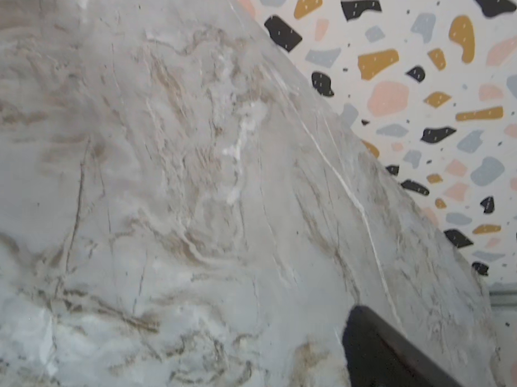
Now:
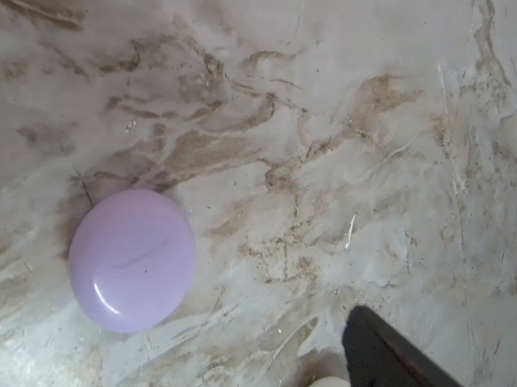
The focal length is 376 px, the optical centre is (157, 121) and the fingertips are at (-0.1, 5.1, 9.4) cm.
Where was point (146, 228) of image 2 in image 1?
out of view
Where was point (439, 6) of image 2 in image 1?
[327, 294]
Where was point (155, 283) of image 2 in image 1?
out of view
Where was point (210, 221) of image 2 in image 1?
out of view
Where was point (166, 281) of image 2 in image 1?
out of view
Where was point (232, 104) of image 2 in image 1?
[229, 370]
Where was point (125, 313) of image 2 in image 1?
out of view
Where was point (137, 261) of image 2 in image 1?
out of view
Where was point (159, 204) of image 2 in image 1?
out of view
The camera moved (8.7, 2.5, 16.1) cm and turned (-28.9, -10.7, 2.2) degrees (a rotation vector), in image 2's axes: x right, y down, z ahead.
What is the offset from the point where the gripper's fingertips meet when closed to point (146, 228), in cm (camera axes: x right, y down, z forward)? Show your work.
Match in image 1: out of view, so can't triangulate
Depth: about 13.9 cm
Right of the camera: about -0.4 cm
Down from the camera: about 3.7 cm
Offset = (right, down, depth) - fingertips = (-0.4, 3.7, 13.9) - (-0.1, 5.1, 9.4) = (-0.3, -1.4, 4.5) cm
Would the fingertips close on that exact spot? no
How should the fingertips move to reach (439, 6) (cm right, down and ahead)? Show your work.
Match in image 1: (327, 294)
Lens distortion: small, but non-square pixels can throw off triangulation
Depth: about 23.4 cm
Right of the camera: about 17.6 cm
Down from the camera: about -6.7 cm
Offset = (right, down, depth) - fingertips = (17.6, -6.7, 23.4) - (-0.1, 5.1, 9.4) = (17.7, -11.8, 14.0) cm
Would the fingertips close on that exact spot? no
